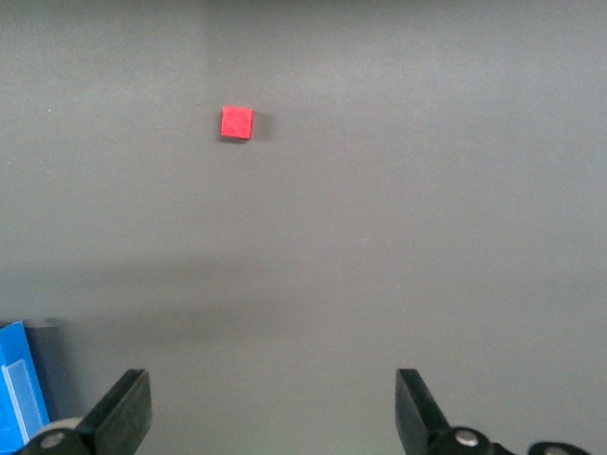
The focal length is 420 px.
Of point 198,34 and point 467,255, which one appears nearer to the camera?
point 198,34

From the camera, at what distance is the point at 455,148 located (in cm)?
57.0

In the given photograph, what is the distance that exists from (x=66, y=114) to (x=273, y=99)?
272mm

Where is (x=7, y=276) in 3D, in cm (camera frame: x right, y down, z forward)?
(-42.7, 7.1, 58.6)

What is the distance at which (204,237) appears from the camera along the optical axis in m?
0.58

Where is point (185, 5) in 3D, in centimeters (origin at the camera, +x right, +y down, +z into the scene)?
(-14.6, -27.5, 51.9)

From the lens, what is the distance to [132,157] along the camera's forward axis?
55.6 centimetres

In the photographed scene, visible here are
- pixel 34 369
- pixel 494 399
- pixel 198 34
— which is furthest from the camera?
pixel 494 399

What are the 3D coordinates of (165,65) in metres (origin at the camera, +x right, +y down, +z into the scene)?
(-0.177, -0.207, 0.533)

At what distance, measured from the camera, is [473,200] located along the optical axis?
1.926 ft

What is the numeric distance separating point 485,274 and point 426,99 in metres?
0.26

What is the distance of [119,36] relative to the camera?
52.3cm

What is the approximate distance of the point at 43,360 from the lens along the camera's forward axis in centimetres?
61.7

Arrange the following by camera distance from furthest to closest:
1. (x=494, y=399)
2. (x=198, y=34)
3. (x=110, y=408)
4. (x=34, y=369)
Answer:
(x=494, y=399) > (x=34, y=369) > (x=198, y=34) > (x=110, y=408)

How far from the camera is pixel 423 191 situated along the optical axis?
22.89 inches

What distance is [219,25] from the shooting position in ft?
1.72

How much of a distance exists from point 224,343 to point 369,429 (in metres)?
0.27

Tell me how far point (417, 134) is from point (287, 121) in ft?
0.57

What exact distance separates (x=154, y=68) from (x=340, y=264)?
0.36m

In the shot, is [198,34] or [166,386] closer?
[198,34]

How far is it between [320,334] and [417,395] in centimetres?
50.9

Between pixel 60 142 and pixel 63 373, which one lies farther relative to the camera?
pixel 63 373

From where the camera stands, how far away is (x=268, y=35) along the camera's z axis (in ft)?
1.74
